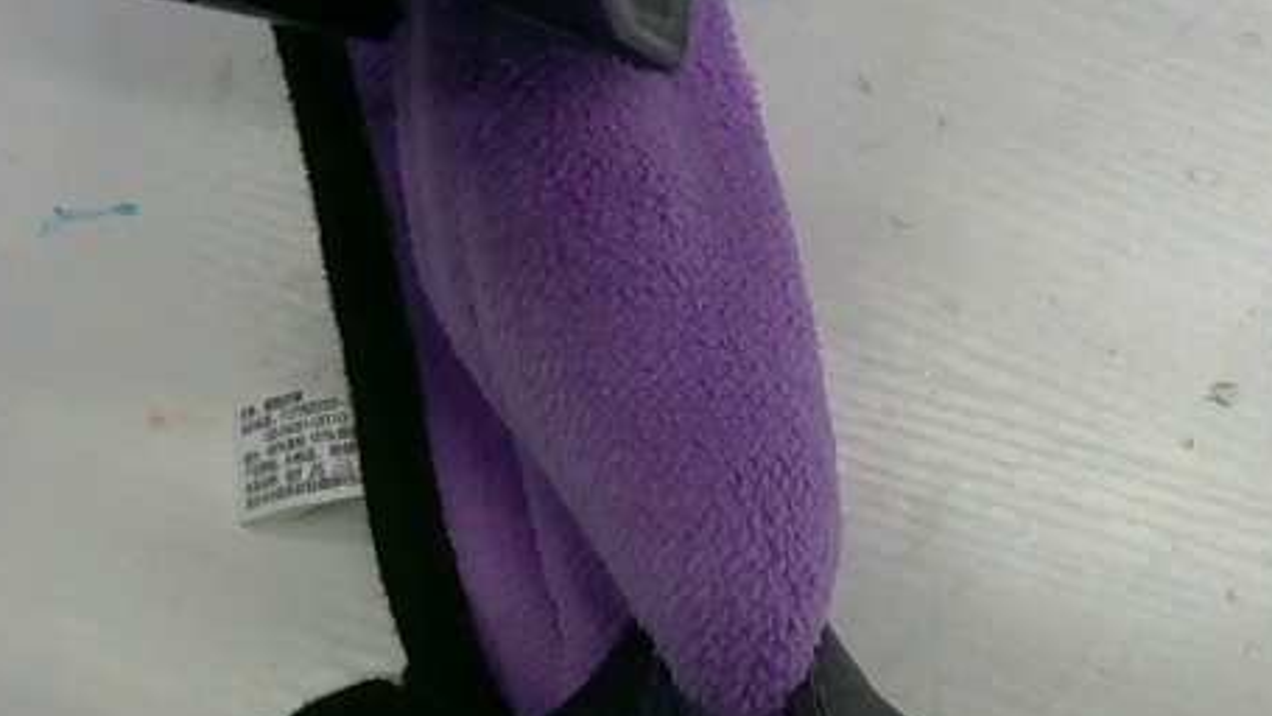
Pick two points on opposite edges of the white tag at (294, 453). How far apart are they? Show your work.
Real size ≈ 2.0 cm
Edge pixels: (285, 388), (303, 510)
Apparent size = sqrt((303 - 285)^2 + (510 - 388)^2) = 123 px
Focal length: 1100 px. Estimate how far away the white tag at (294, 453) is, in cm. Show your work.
Depth = focal length * real size / apparent size = 1100 * 2.0 / 123 = 17.9 cm
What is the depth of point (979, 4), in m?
0.18
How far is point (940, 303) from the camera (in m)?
0.17
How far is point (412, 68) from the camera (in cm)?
12.9
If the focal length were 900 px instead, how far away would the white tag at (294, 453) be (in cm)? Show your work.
Depth = focal length * real size / apparent size = 900 * 2.0 / 123 = 14.6 cm
